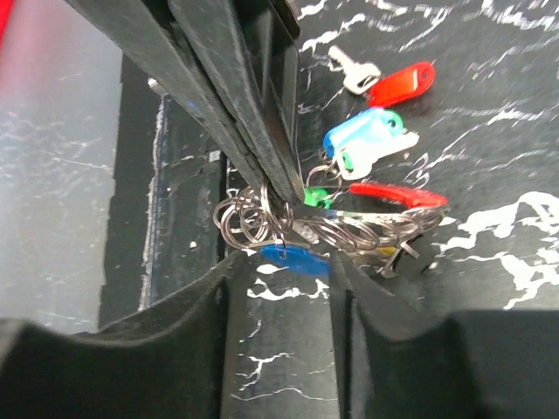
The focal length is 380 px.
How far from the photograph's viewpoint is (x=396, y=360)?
4.6cm

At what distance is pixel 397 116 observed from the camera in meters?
0.244

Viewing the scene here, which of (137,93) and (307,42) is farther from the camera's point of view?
(137,93)

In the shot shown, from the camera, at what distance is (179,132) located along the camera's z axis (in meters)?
0.343

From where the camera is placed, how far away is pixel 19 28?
53.2cm

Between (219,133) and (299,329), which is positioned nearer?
(219,133)

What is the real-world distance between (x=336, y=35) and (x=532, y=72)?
14.0cm

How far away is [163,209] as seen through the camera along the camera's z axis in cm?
32.6

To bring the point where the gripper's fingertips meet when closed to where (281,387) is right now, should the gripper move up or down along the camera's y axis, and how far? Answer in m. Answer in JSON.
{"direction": "down", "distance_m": 0.094}

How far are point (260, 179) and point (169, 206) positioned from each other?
0.204m

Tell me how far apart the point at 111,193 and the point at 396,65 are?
10.66 inches

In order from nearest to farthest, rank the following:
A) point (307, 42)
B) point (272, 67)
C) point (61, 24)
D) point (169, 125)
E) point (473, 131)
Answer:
point (272, 67) < point (473, 131) < point (307, 42) < point (169, 125) < point (61, 24)

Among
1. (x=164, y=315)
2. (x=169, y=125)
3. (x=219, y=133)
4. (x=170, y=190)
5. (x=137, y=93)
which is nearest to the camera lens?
(x=164, y=315)

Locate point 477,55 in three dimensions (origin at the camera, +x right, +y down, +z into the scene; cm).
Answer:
(12.7, -9.9, 23.5)

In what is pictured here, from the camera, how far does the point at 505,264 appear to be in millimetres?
198

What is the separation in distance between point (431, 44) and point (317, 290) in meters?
0.183

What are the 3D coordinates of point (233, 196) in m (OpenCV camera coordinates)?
(-0.035, -0.010, 0.297)

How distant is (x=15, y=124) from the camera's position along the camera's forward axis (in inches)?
18.73

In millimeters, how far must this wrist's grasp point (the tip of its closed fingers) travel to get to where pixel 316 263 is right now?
15

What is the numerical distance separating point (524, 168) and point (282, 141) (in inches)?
5.97

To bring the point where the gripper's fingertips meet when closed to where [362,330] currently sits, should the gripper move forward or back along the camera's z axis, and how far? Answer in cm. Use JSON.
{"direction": "back", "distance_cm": 7.9}

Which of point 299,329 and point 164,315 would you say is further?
point 299,329

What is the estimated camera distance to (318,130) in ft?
0.903

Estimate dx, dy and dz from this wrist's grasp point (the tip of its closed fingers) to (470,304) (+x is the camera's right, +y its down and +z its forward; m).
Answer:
(0.103, 0.033, 0.052)

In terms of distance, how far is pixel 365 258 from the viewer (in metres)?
0.156

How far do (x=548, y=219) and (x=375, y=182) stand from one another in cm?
10.0

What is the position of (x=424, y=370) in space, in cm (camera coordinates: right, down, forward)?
(1.8, 2.0, 4.5)
